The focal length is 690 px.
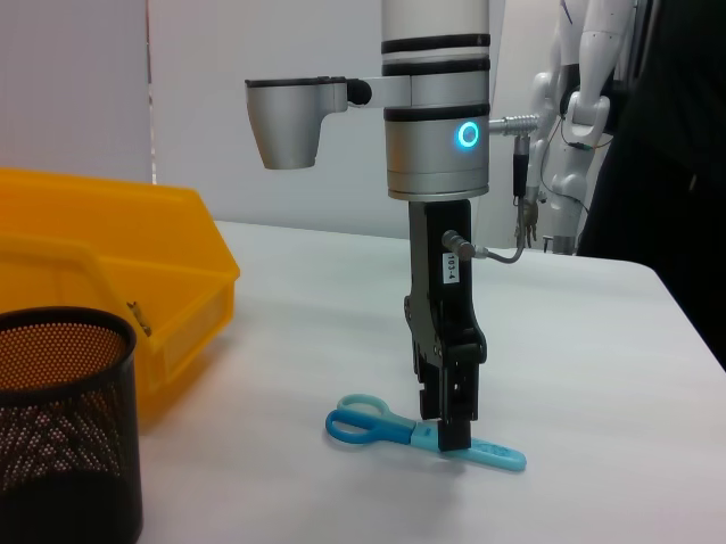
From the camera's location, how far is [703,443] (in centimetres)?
45.7

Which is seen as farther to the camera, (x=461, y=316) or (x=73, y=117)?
(x=73, y=117)

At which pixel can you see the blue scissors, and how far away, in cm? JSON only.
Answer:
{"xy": [365, 422], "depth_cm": 44.2}

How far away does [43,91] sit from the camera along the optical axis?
0.745m

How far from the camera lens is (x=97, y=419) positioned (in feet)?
0.980

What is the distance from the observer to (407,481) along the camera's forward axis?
39.9 cm

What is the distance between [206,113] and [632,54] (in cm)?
157.0

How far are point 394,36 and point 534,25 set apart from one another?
2292 mm

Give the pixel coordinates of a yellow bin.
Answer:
[107, 260]

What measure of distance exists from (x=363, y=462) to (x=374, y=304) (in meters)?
0.244

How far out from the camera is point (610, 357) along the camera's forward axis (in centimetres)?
56.7

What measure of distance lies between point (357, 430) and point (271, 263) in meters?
0.321

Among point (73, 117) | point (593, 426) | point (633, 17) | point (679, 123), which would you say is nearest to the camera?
point (593, 426)

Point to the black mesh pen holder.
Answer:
(63, 426)

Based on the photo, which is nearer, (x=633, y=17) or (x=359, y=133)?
(x=359, y=133)

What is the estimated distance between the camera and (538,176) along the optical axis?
2313mm

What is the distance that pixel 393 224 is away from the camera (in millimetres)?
862

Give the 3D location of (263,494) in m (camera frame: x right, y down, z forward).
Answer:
(-0.055, 0.122, 0.381)

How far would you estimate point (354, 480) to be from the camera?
39.7cm

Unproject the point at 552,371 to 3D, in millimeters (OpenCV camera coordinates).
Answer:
(146, 77, 537)
